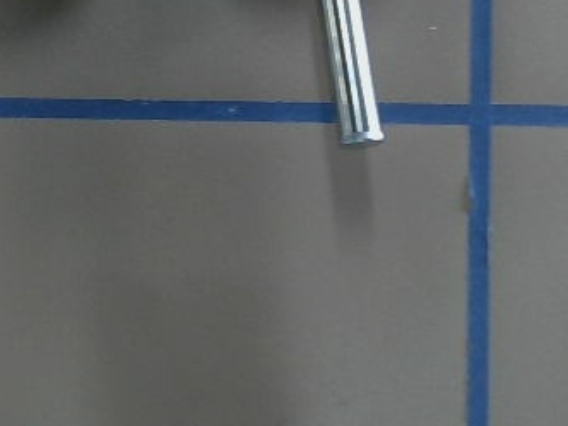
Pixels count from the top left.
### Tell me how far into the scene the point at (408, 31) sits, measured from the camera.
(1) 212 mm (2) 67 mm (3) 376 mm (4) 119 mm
3

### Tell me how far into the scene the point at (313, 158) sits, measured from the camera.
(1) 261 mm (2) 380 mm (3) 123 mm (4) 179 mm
2

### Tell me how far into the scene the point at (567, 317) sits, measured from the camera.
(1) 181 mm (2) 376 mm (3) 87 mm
2

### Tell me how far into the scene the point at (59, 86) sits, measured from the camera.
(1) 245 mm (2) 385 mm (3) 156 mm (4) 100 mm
2

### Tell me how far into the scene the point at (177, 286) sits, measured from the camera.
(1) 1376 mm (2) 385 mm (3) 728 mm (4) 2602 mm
2

